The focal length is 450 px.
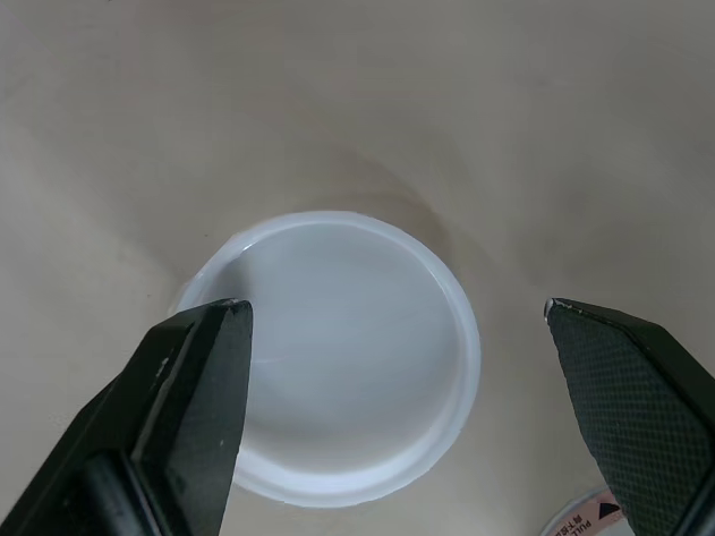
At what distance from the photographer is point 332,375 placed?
10.0cm

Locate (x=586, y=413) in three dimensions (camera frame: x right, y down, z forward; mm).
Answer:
(45, 28, 85)

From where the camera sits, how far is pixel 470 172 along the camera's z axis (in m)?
0.105

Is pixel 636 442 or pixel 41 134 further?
pixel 41 134

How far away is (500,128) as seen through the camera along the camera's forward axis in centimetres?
10.3

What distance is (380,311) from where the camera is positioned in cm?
9.6

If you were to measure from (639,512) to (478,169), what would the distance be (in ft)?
0.242

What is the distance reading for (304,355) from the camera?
101 mm

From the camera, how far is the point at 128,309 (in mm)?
108

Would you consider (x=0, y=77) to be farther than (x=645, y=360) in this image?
Yes

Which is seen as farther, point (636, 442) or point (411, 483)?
point (411, 483)

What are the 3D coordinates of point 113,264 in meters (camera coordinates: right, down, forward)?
(-0.059, -0.001, 0.106)

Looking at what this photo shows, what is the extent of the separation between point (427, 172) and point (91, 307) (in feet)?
0.289

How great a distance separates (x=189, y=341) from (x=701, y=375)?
0.078 metres

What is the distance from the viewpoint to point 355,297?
0.319 feet

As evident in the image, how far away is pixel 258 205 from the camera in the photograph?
0.342 ft

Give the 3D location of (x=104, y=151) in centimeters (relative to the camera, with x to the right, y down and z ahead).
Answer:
(-5.8, -2.7, 10.0)

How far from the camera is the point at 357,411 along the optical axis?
0.326ft

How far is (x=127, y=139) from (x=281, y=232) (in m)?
0.044

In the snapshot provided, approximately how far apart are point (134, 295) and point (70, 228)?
2.1 centimetres
